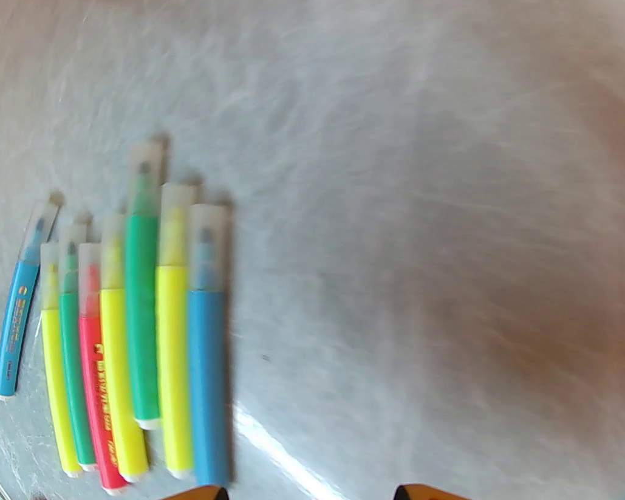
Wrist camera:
The pens at 143,332 and the lone blue pen at 20,319 sit about 3.9 inches from each other.
Pixel 112,268 and the outer blue pen at 210,350 sit about 2.4 inches from each other.
Pixel 576,423 and pixel 367,174 sit about 5.6 inches from each other.
Pixel 82,8 and pixel 596,296 sit about 13.6 inches from each other.
Pixel 382,64 and pixel 599,339 sit about 6.0 inches from each other.
The depth of pixel 596,296 is 5.6 inches.
Measured from the camera, the closer of the outer blue pen at 210,350 and the lone blue pen at 20,319 is the outer blue pen.
The pens at 143,332 lies at roughly 6.5 inches from the camera.
